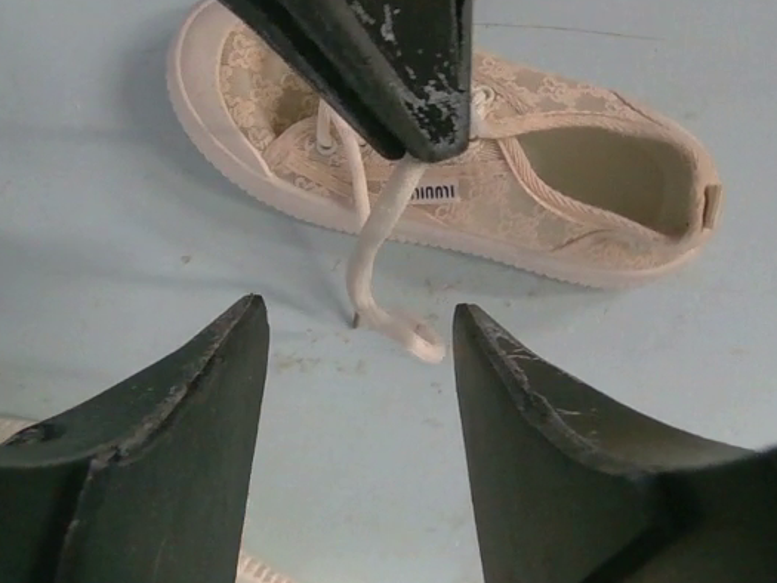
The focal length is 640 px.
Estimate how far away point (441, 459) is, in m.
0.308
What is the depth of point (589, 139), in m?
0.240
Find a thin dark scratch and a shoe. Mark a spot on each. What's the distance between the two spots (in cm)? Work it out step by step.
Thin dark scratch: at (487, 24), depth ≈ 31.3 cm
Shoe: at (574, 197), depth ≈ 24.7 cm
Difference in the image plane ≈ 9.2 cm
Depth difference = 31.3 - 24.7 = 6.6 cm
Total distance = sqrt(difference in the image plane^2 + depth difference^2) = sqrt(9.2^2 + 6.6^2) = 11.3 cm
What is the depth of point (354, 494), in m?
0.312
